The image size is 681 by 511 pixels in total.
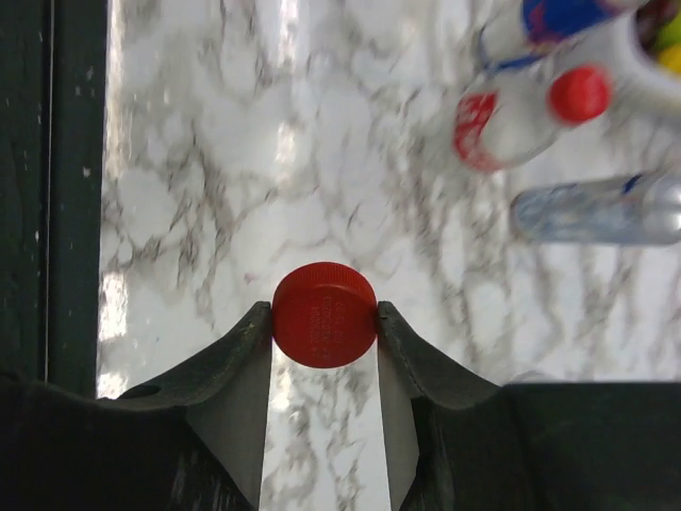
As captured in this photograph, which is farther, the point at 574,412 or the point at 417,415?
the point at 417,415

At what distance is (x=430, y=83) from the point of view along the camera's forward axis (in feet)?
1.208

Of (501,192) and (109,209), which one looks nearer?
(109,209)

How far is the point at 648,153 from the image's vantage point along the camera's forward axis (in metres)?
0.446

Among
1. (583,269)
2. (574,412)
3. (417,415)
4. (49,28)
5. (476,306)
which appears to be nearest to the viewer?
(574,412)

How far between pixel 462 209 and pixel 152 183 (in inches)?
10.33

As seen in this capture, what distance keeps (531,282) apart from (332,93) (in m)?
0.261

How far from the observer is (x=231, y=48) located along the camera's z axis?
320 mm

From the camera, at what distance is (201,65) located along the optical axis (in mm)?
314

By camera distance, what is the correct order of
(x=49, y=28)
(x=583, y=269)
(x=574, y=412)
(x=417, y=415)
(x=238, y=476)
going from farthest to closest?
(x=583, y=269), (x=49, y=28), (x=238, y=476), (x=417, y=415), (x=574, y=412)

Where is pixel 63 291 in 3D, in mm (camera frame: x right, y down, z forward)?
(-205, 24, 302)

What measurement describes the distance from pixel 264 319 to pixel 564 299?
0.390 metres

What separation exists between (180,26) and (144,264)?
0.180 meters

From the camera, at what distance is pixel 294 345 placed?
0.146 meters

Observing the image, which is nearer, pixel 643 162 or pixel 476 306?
pixel 476 306

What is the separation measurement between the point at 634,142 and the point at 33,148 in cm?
54.9

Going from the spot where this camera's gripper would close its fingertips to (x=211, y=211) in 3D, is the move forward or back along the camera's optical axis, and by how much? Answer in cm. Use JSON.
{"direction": "forward", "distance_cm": 17.4}

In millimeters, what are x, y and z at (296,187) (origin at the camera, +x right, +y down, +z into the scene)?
(-38, -57, 340)

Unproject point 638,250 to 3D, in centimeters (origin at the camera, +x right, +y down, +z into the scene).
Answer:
(32.2, -0.8, 45.0)

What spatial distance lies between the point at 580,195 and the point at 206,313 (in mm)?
305

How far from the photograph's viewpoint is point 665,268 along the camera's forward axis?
1.516ft

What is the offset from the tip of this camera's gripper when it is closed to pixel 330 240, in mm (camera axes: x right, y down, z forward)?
(-5, -34, 202)

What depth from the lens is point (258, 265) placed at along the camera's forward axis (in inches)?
13.19

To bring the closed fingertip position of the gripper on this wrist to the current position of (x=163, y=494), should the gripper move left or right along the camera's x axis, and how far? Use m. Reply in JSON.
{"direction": "left", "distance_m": 0.020}

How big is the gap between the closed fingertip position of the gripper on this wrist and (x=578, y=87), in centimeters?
18.7

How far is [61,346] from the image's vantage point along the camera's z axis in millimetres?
304

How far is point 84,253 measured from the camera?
304 millimetres
